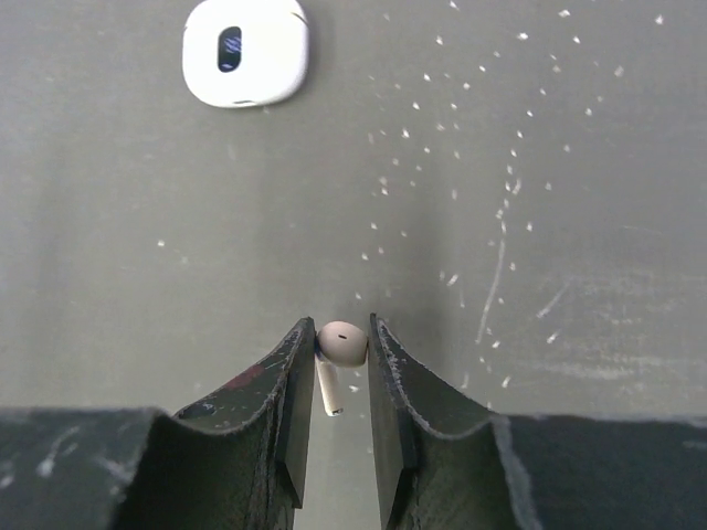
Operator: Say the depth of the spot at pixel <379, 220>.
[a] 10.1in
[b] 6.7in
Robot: [b]
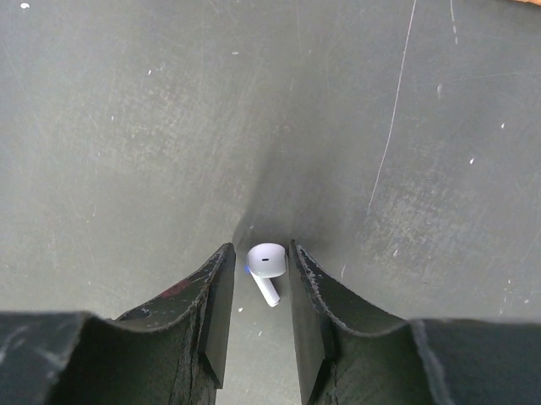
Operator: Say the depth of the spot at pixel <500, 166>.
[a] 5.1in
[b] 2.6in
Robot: [a]
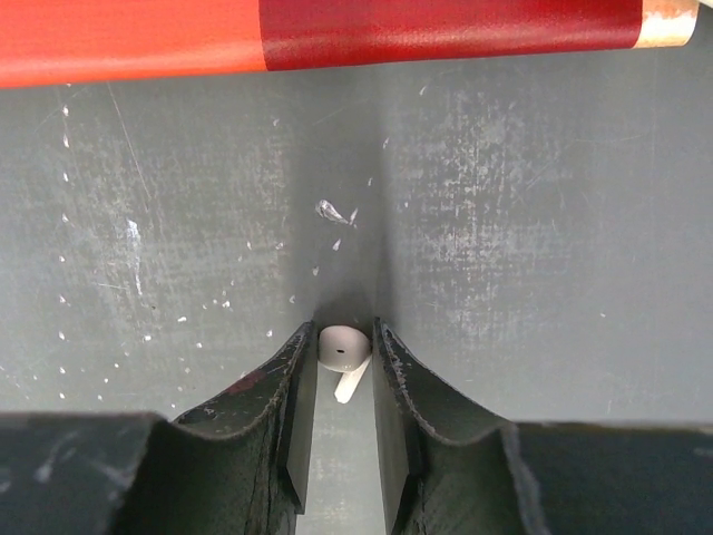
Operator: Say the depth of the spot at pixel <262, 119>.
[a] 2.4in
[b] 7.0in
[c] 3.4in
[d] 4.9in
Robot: [d]
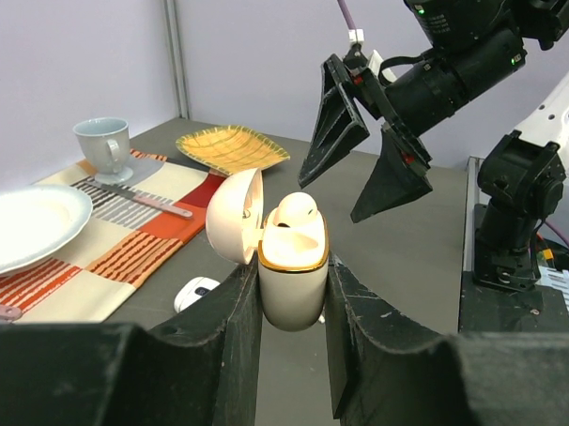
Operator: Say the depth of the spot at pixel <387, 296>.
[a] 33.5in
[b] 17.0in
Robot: [b]
